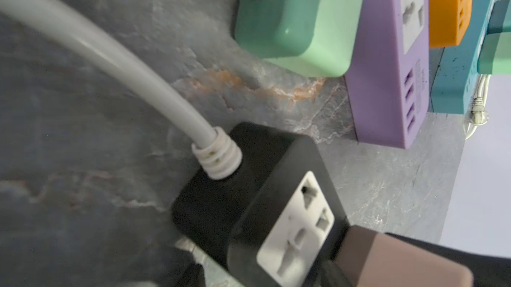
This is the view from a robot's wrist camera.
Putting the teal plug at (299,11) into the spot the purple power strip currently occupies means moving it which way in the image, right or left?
right
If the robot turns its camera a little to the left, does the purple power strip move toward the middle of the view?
no
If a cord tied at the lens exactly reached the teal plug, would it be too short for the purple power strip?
yes
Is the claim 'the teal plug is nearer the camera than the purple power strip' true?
yes
